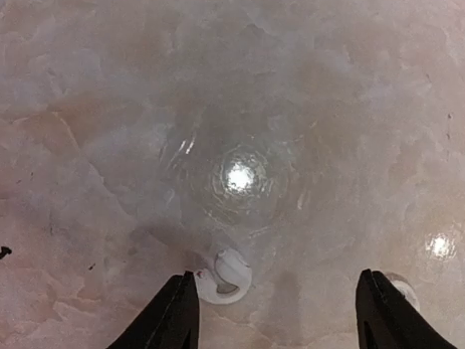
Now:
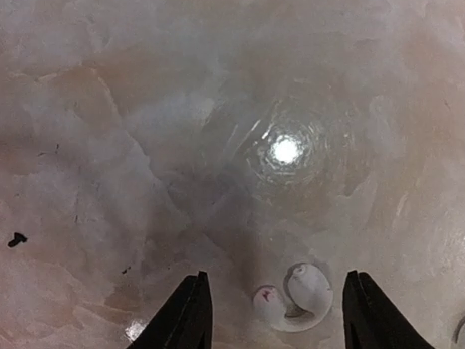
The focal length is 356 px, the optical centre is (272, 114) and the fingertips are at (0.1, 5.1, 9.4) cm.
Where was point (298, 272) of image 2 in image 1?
[221, 254]
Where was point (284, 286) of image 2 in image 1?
[214, 267]
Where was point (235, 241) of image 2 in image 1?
[173, 236]
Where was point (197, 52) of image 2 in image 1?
[134, 94]
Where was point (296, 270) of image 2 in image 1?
[220, 253]
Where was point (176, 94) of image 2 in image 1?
[120, 126]
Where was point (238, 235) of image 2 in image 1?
[175, 231]
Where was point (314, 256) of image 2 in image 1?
[235, 243]
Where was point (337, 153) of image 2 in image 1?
[245, 162]
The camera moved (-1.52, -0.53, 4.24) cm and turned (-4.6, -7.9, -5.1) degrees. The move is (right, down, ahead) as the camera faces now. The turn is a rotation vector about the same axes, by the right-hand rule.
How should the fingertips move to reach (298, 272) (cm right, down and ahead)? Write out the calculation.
Same point in image 1: (221, 254)
Lens distortion: noticeable, but triangulation still works here
With the camera's turn undone = (221, 254) rotated by (4.6, 7.9, 5.1) degrees = (261, 218)
Parallax in y = 218 − 272 = -54 px
Pixels from centre = 218 − 114 = 104 px
Depth = (focal length × move down − pixels from centre × move ahead) / parallax = (356 × (-0.53) − 104 × 4.24) / (-54) = (-188.68 − 440.96) / (-54) = -629.64 / (-54) = 11.7 cm
Right of the camera ≈ 0.9 cm
Down from the camera ≈ 5.6 cm
From the fingertips = (right, down, depth) − fingertips = (0.9, 5.6, 11.7) − (0.1, 5.1, 9.4) = (0.8, 0.5, 2.3) cm
Would closing now pinch that exact spot? no
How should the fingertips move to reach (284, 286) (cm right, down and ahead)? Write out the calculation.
Same point in image 1: (214, 267)
Lens distortion: noticeable, but triangulation still works here
With the camera's turn undone = (214, 267) rotated by (4.6, 7.9, 5.1) degrees = (253, 229)
Parallax in y = 229 − 286 = -57 px
Pixels from centre = 229 − 114 = 115 px
Depth = (focal length × move down − pixels from centre × move ahead) / parallax = (356 × (-0.53) − 115 × 4.24) / (-57) = (-188.68 − 487.6) / (-57) = -676.28 / (-57) = 11.9 cm
Right of the camera ≈ 0.5 cm
Down from the camera ≈ 6.2 cm
From the fingertips = (right, down, depth) − fingertips = (0.5, 6.2, 11.9) − (0.1, 5.1, 9.4) = (0.4, 1.1, 2.5) cm
Would closing now pinch that exact spot? no
